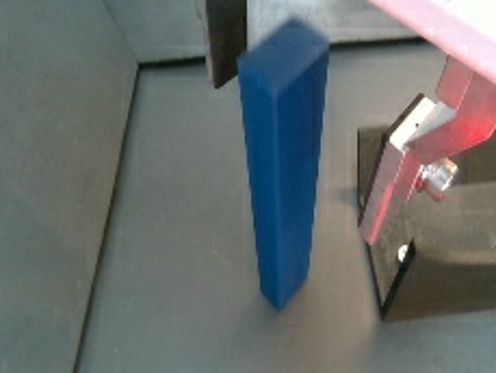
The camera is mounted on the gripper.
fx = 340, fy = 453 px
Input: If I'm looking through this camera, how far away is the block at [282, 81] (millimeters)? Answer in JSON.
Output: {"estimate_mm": 121}
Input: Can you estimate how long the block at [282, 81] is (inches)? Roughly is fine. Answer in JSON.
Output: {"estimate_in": 6}
